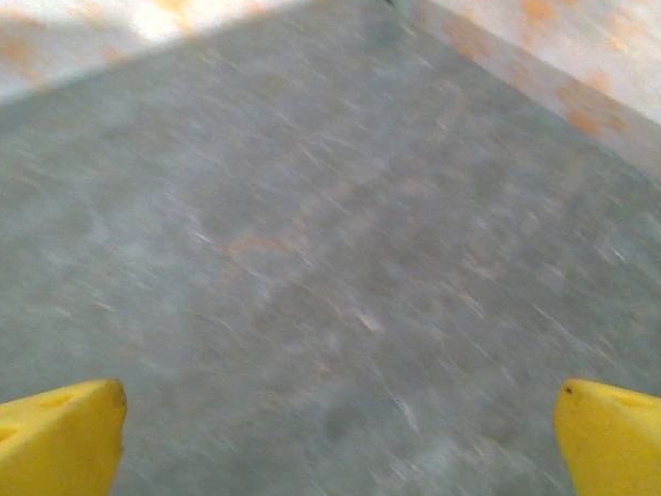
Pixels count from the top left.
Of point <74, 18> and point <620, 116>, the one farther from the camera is point <74, 18>.
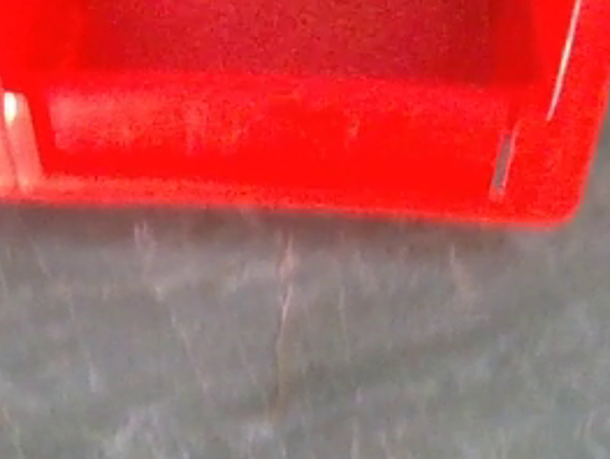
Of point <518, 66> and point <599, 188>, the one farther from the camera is point <599, 188>.
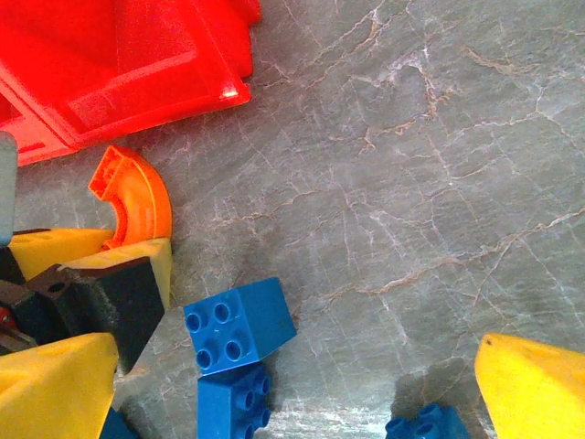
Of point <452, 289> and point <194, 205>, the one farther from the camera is point <194, 205>.
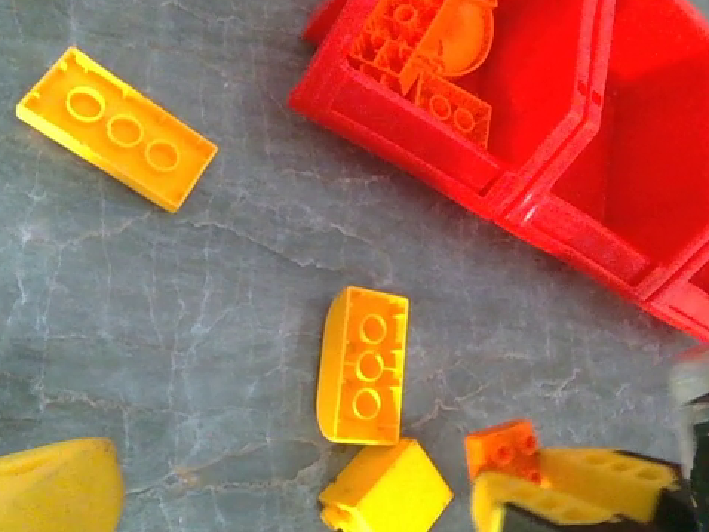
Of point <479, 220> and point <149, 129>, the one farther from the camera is point <479, 220>.
